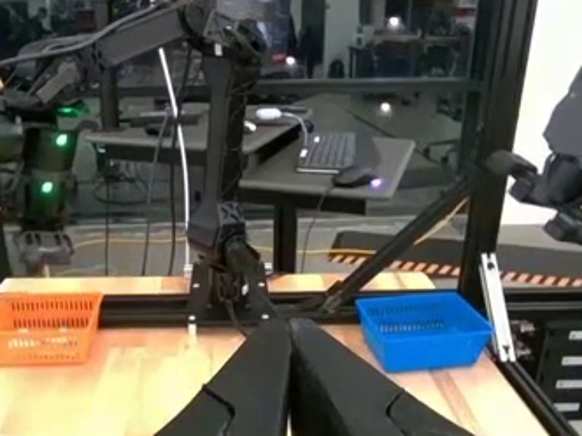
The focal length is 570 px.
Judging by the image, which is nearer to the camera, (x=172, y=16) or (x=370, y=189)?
(x=172, y=16)

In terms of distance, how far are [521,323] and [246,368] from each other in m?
0.865

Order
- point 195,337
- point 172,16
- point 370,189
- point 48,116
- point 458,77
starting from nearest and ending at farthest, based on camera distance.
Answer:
point 48,116 → point 172,16 → point 195,337 → point 370,189 → point 458,77

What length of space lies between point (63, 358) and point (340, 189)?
72.8 centimetres

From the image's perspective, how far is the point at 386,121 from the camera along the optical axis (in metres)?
3.598

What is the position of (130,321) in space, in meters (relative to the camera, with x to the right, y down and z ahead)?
(-0.236, 0.152, 0.810)

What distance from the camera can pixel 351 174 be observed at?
1.332 meters

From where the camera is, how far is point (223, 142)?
2.408 feet

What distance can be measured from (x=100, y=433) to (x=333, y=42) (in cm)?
315.5

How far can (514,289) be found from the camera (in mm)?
915

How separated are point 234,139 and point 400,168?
0.758 metres

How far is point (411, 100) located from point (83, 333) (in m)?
3.157

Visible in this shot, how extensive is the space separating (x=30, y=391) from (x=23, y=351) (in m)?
0.069

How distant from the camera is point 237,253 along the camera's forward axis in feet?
2.565

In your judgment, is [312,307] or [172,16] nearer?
[172,16]

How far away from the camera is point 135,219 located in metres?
3.303

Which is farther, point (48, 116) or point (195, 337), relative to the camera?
point (195, 337)

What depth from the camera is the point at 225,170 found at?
749 millimetres

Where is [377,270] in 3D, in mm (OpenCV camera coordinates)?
(125, 78, 845)

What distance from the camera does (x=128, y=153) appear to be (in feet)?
4.472

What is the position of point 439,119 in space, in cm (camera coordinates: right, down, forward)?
(89.9, -59.9, 362.6)

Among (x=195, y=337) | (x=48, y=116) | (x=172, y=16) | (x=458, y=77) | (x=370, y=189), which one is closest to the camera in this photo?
(x=48, y=116)

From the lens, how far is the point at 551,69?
10.544 feet
